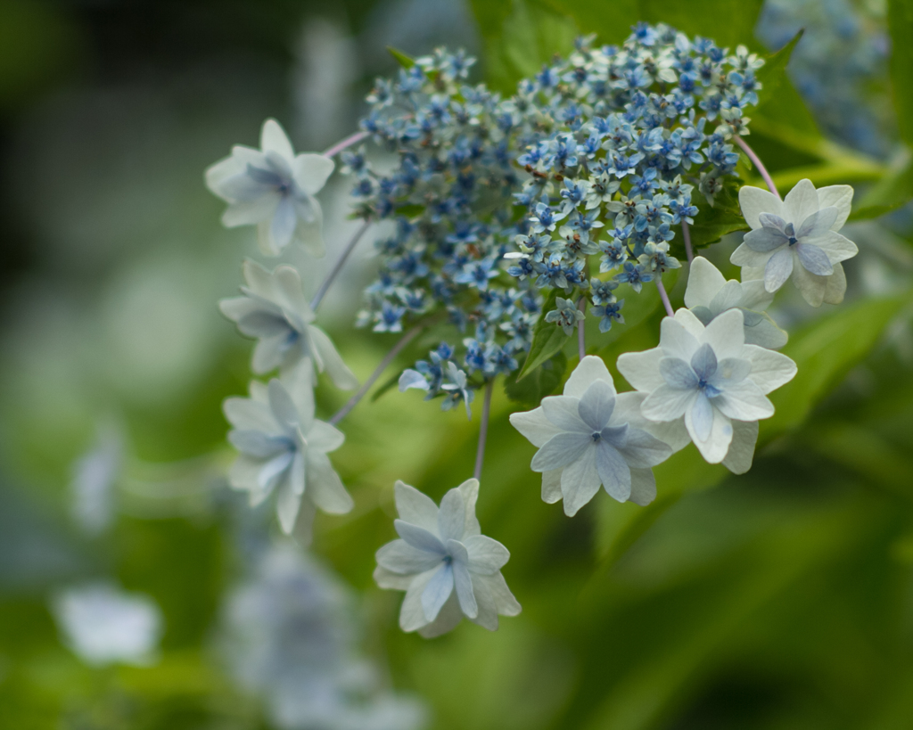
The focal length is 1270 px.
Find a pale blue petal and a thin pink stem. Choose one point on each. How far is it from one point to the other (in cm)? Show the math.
Pale blue petal: pixel (612, 471), depth: about 28.6 cm
Thin pink stem: pixel (483, 430), depth: about 31.2 cm
Offset across the image: about 3.0 cm
Depth offset = 31.2 - 28.6 = 2.6 cm
Distance = sqrt(offset across the image^2 + depth offset^2) = sqrt(3.0^2 + 2.6^2) = 4.0 cm
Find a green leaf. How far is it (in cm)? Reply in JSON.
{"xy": [544, 339], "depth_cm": 29.5}
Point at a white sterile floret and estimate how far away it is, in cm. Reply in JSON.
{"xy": [710, 384], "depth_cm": 28.1}
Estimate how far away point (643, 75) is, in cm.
30.9
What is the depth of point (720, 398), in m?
0.281
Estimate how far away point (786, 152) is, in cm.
42.2
